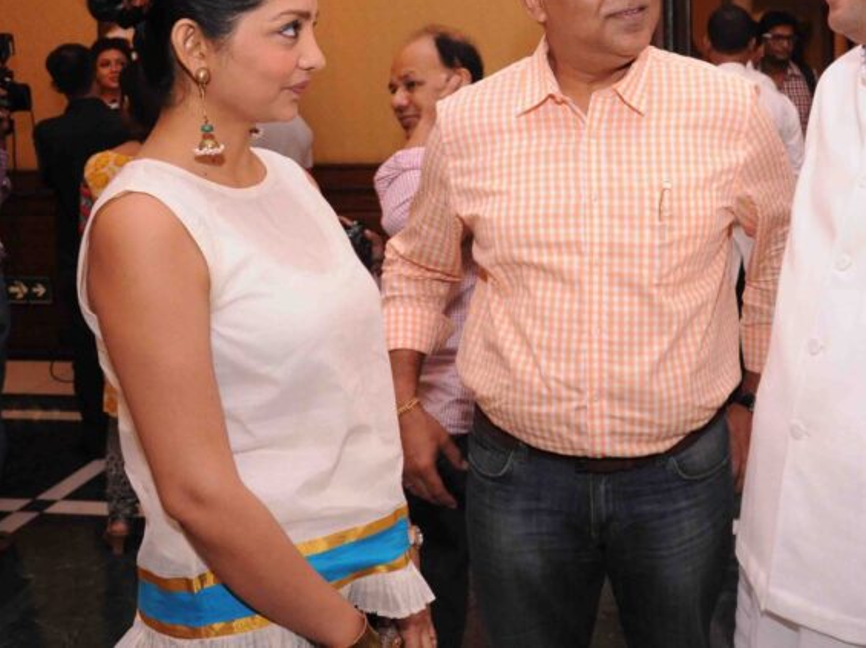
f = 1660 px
Which is farther out, the yellow garment at (95, 187) or the spot at pixel (321, 368)? the yellow garment at (95, 187)
Distance, the yellow garment at (95, 187) to the woman with dark hair at (238, 320)? Round it. 1.6 meters
How far does the camera sit from the chandelier earring at (206, 126)? Round it. 1.8 meters
I need to know which is nearer the camera, the woman with dark hair at (238, 320) or the spot at pixel (615, 394). the woman with dark hair at (238, 320)
Can you tell how far the spot at pixel (270, 265) is from the camera? Round it. 1.8 meters
What's the camera's distance to the spot at pixel (577, 339)? Round it. 2.0 meters
